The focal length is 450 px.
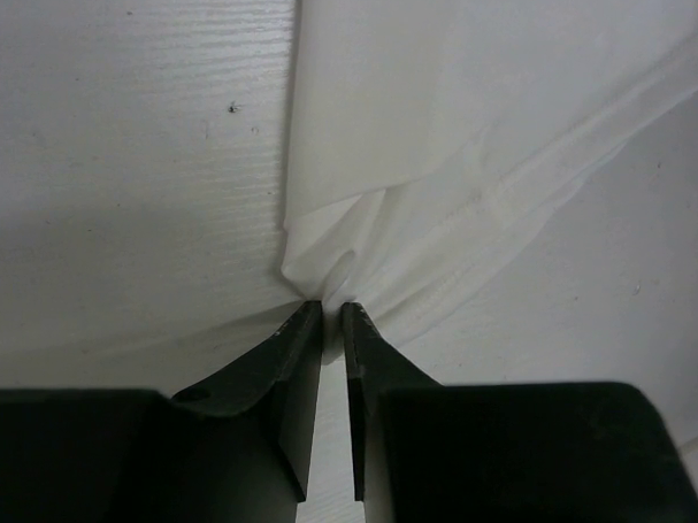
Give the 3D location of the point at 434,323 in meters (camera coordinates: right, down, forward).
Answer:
(0.034, 0.025, 0.177)

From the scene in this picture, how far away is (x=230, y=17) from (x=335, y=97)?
0.121 ft

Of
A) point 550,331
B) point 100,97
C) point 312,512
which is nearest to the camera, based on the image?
point 100,97

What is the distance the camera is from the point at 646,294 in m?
0.228

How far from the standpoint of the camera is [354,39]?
13.8 centimetres

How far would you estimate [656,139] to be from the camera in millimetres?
205

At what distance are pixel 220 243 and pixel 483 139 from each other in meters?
0.102

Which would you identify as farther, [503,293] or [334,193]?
[503,293]

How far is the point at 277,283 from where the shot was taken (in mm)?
147

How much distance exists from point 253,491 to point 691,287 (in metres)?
0.270

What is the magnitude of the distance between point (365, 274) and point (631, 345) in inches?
6.48

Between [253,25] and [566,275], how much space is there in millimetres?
163

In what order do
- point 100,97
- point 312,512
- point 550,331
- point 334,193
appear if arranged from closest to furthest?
point 100,97 < point 334,193 < point 312,512 < point 550,331

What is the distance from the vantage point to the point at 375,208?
0.155m

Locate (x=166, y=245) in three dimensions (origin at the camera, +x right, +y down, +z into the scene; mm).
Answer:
(-54, -5, 131)

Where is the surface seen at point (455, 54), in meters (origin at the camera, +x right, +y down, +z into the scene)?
(0.037, -0.071, 0.153)

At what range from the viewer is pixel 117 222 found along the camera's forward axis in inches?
4.89

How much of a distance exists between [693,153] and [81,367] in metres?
0.275

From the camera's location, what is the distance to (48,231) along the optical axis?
0.387 ft

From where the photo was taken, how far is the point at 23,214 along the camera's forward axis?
0.115 meters

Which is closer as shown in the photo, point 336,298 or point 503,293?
point 336,298

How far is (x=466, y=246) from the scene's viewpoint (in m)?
0.176

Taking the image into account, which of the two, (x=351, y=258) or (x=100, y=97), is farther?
(x=351, y=258)
